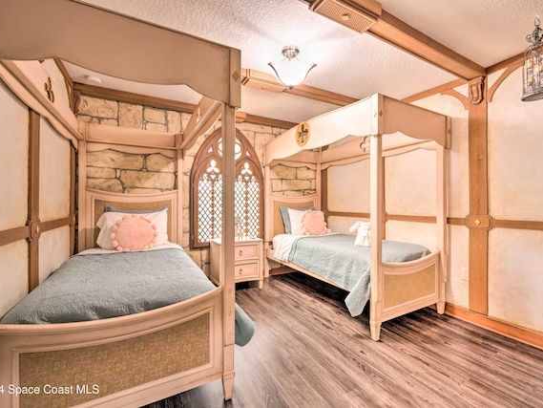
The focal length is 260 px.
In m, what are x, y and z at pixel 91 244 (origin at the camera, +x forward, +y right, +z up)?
(2.84, -1.97, -0.44)

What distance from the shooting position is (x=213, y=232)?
368 centimetres

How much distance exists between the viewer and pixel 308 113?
13.0ft

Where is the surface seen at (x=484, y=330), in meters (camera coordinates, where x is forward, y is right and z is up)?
(2.39, 2.00, -1.18)

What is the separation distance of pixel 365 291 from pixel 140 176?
2.87 metres

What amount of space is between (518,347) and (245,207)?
3.28 m

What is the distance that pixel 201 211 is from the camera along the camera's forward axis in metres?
3.62

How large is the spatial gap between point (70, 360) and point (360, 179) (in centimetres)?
372

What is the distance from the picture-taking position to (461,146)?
269cm

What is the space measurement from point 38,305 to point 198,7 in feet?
6.64

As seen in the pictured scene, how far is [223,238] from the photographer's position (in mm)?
1517

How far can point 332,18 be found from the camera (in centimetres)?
170

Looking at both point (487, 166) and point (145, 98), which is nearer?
point (487, 166)

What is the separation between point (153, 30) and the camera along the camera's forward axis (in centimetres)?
126

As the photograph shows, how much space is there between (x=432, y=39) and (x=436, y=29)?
0.13 m

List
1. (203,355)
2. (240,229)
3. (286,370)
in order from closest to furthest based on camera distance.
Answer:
1. (203,355)
2. (286,370)
3. (240,229)

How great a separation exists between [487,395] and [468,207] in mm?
1716

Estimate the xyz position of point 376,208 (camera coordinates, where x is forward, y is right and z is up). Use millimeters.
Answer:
(2212, 911, -41)

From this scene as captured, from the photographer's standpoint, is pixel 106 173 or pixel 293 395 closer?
pixel 293 395

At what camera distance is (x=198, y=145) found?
3.63 m

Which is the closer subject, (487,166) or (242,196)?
(487,166)

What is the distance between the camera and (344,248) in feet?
9.50

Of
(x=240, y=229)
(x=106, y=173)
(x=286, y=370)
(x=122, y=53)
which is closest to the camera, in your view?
(x=122, y=53)
